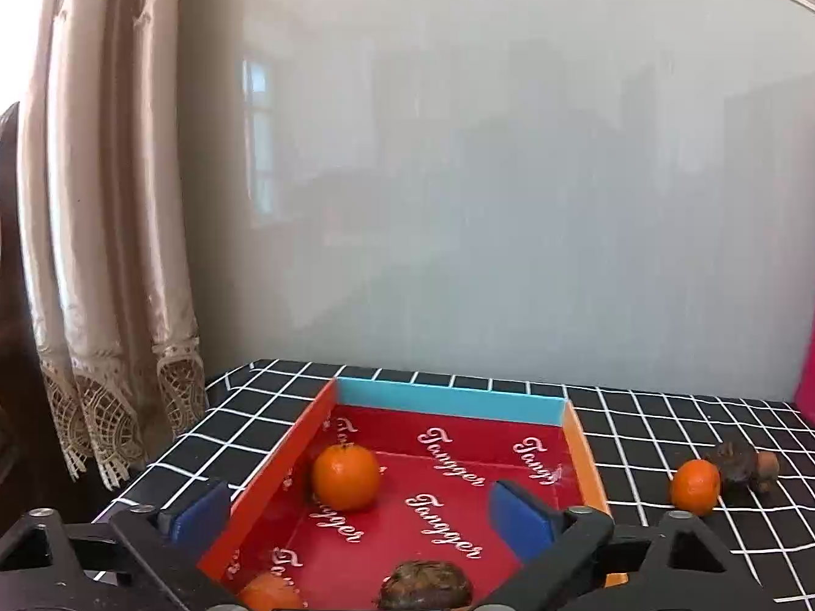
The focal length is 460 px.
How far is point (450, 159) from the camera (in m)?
0.427
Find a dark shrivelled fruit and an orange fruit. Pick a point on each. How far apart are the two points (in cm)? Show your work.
Dark shrivelled fruit: at (417, 585), depth ≈ 17.9 cm
Orange fruit: at (346, 475), depth ≈ 26.1 cm
Gap across the image ≈ 4.5 cm
Depth gap = 26.1 - 17.9 = 8.2 cm
Total distance = sqrt(gap across the image^2 + depth gap^2) = sqrt(4.5^2 + 8.2^2) = 9.4 cm
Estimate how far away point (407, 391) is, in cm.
31.5
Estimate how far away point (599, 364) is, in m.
0.458
